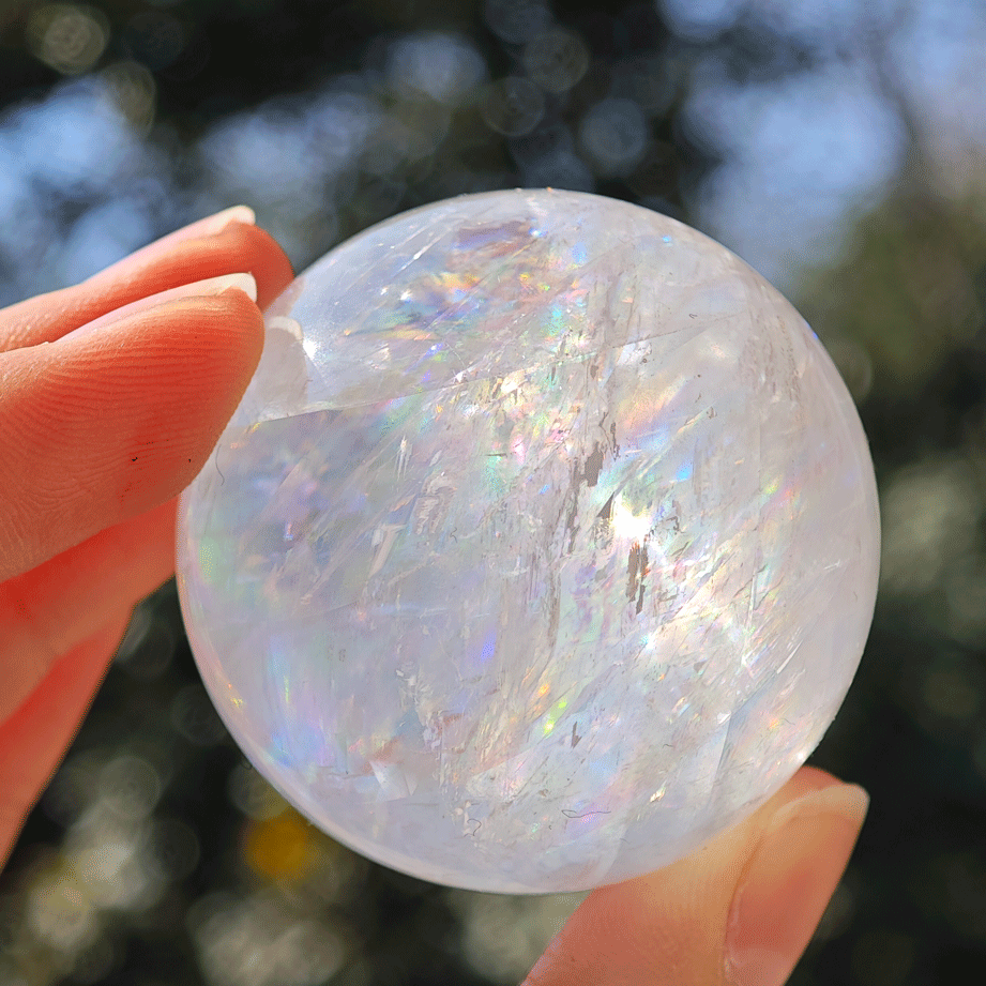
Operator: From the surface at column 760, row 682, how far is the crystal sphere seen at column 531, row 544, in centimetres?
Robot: approximately 2.1 cm
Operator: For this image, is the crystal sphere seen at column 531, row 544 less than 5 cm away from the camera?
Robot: no
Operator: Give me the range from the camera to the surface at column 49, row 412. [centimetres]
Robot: approximately 10.1 cm
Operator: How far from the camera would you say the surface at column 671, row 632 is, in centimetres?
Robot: approximately 9.9 cm
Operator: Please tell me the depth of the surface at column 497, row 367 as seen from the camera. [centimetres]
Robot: approximately 10.2 cm
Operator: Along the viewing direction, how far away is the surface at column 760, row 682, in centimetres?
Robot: approximately 10.4 cm
